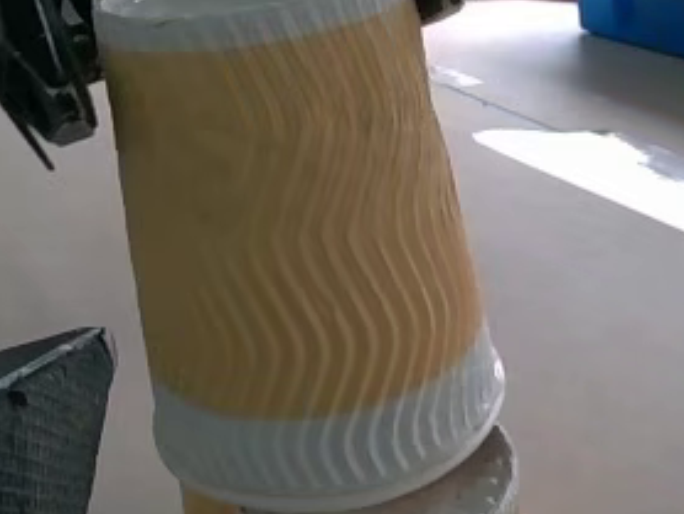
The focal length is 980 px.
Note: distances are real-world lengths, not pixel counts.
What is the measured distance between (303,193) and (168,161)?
2.3 cm

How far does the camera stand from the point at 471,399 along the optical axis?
6.90 inches

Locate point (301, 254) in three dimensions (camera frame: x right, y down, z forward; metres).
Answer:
(-0.006, 0.000, 0.156)

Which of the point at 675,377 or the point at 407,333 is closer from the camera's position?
the point at 407,333

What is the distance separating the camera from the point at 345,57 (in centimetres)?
14.9

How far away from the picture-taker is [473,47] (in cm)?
64.9

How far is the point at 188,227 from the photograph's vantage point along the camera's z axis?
15.9 centimetres

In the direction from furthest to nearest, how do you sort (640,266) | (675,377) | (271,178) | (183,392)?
1. (640,266)
2. (675,377)
3. (183,392)
4. (271,178)

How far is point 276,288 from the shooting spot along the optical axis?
158mm

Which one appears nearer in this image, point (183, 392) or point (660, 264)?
point (183, 392)

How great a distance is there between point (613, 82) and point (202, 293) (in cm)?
45.0

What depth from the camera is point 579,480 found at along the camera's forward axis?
27.7 cm

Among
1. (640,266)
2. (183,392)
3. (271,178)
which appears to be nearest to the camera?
(271,178)

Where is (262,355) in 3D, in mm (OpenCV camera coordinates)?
(-13, 17, 163)

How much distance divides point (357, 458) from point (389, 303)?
0.091 feet

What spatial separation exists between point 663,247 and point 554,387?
10.4cm

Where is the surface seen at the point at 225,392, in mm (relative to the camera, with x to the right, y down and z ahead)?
(-20, 23, 168)

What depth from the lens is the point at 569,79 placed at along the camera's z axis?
56.8 centimetres

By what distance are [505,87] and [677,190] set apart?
169 mm

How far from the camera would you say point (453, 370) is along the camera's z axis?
0.17 metres

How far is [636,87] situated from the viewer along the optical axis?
548 millimetres

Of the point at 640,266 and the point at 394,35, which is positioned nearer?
the point at 394,35
